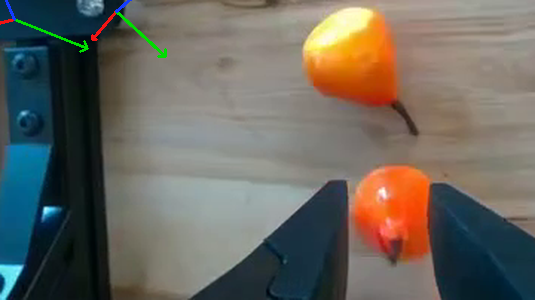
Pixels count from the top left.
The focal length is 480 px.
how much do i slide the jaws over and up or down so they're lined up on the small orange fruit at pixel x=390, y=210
Right 0.6 centimeters, down 2.5 centimeters.
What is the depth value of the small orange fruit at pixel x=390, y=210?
Approx. 15.6 centimeters.
